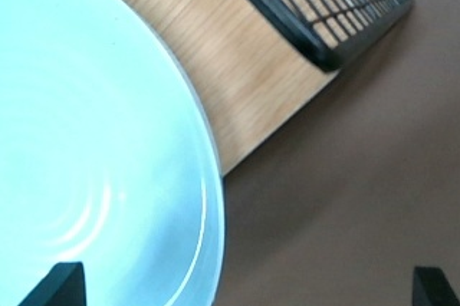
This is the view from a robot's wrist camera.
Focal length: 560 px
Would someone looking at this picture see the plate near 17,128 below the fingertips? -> No.
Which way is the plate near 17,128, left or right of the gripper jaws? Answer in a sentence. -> From the hand's current position, the plate near 17,128 is to the left.
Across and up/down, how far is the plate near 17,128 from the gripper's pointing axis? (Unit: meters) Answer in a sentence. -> The alignment correction needed for the plate near 17,128 in the tool frame is 0.098 m to the left and 0.032 m up.
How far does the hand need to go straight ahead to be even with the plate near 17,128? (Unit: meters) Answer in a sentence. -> Counting only the direction the gripper points, the plate near 17,128 is ahead of the jaw tips by 0.064 m.
